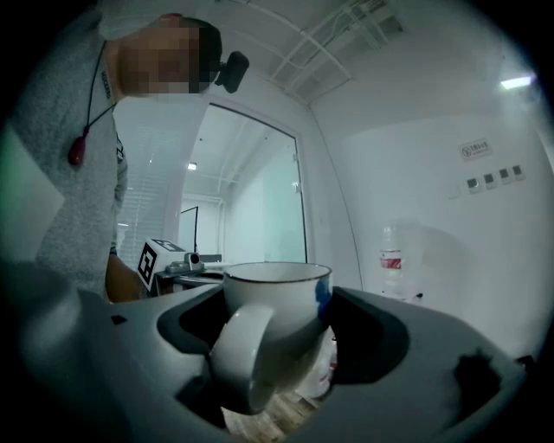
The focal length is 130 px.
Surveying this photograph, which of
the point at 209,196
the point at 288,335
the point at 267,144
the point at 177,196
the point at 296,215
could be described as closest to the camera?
the point at 288,335

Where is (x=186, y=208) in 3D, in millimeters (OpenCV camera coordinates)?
(-2905, -390, 3650)

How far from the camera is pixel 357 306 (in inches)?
2.57

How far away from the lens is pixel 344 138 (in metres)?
1.043

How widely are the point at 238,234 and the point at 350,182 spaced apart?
106.47 inches

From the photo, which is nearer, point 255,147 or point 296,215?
point 296,215

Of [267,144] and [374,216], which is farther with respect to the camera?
[267,144]

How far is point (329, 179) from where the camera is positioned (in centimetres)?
117.8

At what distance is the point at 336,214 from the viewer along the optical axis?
1.093 meters

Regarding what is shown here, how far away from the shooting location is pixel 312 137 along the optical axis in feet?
4.345

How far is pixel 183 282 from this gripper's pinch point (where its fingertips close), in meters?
0.133

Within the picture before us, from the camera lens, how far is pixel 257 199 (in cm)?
242.7

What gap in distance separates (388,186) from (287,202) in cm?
86.6

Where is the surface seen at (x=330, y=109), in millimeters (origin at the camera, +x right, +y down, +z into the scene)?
(604, -1294, 1175)

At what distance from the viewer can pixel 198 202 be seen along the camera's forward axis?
3.877 meters

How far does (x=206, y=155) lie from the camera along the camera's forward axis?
286.8cm

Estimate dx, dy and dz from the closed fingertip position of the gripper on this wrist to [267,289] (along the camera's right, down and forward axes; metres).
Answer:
(0.001, -0.013, -0.035)

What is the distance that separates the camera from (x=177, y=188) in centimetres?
56.6

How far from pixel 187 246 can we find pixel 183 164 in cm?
104.9

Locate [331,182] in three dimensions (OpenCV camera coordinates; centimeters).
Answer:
(50.9, -36.9, 115.2)

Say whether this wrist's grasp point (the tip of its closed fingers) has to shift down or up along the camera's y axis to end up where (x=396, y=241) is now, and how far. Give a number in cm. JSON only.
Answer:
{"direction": "down", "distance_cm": 5.3}

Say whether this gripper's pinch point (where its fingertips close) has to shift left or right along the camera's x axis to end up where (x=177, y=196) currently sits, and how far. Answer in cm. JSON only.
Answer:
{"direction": "left", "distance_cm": 50.3}

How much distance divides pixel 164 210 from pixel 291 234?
38.03 inches

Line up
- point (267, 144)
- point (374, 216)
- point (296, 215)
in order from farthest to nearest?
point (267, 144)
point (296, 215)
point (374, 216)

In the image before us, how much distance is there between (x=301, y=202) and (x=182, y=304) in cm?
106.7

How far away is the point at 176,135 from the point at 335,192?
1.274m

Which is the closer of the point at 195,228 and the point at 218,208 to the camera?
the point at 195,228
